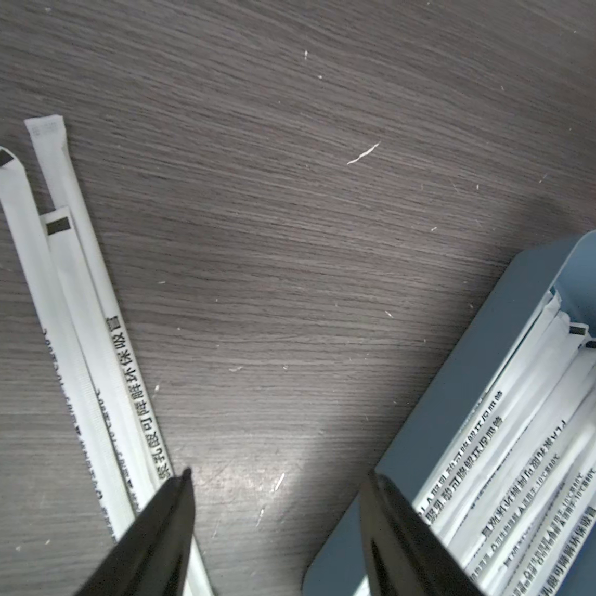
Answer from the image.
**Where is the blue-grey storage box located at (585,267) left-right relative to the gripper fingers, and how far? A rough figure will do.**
Right: 20 cm.

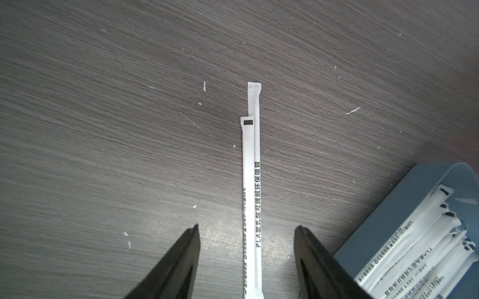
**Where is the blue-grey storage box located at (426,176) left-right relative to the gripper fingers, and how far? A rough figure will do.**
Right: 23 cm.

